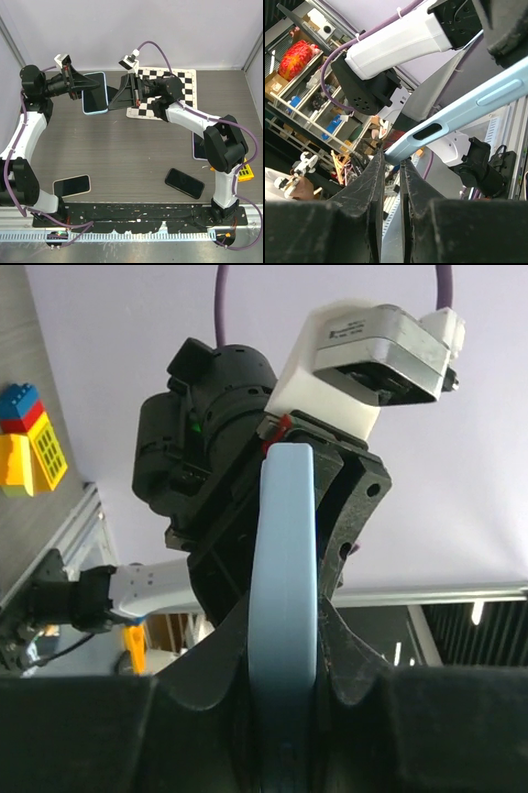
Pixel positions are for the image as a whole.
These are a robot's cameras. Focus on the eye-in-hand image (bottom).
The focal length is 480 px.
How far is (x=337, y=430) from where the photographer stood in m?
0.22

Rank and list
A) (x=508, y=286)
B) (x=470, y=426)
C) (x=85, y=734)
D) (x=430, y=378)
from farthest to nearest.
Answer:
(x=470, y=426), (x=508, y=286), (x=430, y=378), (x=85, y=734)

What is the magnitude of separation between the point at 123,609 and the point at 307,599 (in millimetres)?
583

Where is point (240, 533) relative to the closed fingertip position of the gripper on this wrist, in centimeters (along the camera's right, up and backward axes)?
(-1.7, 1.6, -8.2)

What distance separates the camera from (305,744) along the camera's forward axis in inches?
3.22

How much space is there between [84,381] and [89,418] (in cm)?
6.6

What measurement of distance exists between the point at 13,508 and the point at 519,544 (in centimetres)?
95.2

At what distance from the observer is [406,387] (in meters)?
0.19

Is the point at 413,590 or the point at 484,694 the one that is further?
the point at 413,590

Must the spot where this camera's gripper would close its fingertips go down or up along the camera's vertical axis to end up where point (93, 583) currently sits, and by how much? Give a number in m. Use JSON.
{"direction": "down", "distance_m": 0.056}

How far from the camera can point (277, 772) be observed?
0.285 feet

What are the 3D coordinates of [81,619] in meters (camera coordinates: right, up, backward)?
(-0.246, -0.124, -0.659)

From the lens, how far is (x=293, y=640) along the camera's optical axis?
0.263 feet

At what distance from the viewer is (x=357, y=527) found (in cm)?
22.9

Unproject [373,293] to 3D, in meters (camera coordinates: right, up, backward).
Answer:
(0.177, 0.378, -0.753)

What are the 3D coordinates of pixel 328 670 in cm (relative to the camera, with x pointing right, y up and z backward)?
(1.1, -2.3, -7.7)

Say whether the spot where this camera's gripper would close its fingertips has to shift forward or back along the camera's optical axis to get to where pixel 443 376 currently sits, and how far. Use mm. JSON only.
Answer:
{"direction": "forward", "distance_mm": 39}

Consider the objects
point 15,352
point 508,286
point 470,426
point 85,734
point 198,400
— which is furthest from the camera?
point 470,426

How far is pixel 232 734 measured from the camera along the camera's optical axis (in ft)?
0.21

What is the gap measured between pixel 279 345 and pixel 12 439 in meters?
0.43

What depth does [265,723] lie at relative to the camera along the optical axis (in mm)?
81

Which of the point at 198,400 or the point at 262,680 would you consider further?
the point at 198,400

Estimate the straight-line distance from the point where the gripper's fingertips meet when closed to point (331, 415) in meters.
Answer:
0.10

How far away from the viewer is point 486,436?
0.87 m

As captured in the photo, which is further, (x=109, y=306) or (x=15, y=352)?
(x=109, y=306)

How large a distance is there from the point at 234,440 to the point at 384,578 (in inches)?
33.47

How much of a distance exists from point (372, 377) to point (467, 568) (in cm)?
93.1
